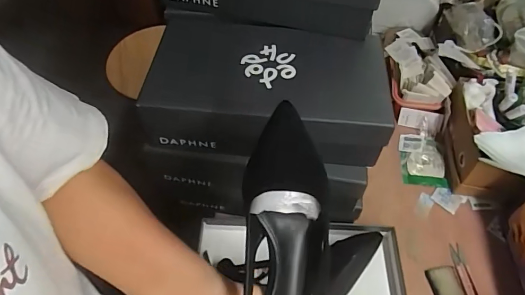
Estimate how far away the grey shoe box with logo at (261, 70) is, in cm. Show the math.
Edges: (139, 93), (395, 120)
True size ≈ 34.2 cm
Size in the image = √((395 − 139)² + (120 − 93)²) = 257 px
Focal length ≈ 400 px
Distance = focal length × true size ÷ size in the image = 400 × 34.2 ÷ 257 = 53.2 cm
